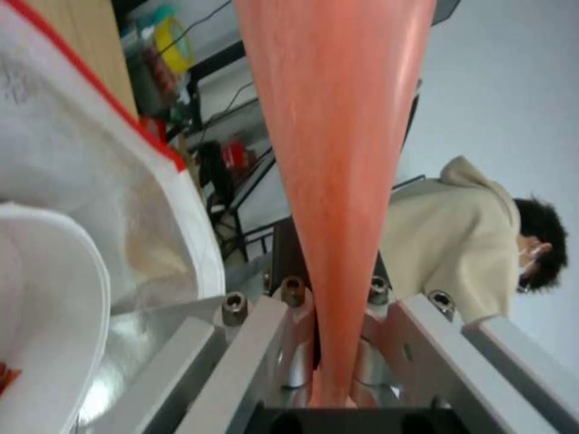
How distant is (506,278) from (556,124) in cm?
219.6

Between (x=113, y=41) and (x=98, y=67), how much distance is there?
6.9 cm

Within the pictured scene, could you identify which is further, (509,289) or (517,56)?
(517,56)

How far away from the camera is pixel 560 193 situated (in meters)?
2.201

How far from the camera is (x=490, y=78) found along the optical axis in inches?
90.34

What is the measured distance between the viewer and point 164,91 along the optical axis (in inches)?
36.31

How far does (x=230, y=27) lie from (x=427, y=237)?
3.034 ft

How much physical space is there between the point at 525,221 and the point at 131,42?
4.037ft

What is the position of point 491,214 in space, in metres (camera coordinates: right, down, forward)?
(0.535, -0.003, 0.769)

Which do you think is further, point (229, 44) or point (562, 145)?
point (562, 145)

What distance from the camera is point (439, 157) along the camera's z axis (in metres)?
2.378

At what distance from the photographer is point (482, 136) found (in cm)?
231.3

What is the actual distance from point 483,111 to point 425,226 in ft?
6.617

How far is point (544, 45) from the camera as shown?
7.209ft

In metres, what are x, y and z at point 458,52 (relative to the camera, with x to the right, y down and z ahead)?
(1.360, -0.996, 2.341)

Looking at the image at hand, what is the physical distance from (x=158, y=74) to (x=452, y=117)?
228.1 centimetres

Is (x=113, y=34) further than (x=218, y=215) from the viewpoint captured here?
No

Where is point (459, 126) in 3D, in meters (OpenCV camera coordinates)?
(1.374, -0.544, 2.353)

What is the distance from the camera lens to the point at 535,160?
223.2cm

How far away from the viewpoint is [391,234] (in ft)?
2.772

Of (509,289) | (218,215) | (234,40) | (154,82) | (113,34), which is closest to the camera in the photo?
(113,34)

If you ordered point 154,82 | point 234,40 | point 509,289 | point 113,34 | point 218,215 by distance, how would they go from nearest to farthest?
point 113,34 → point 509,289 → point 154,82 → point 234,40 → point 218,215

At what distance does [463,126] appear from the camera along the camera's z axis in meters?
2.346
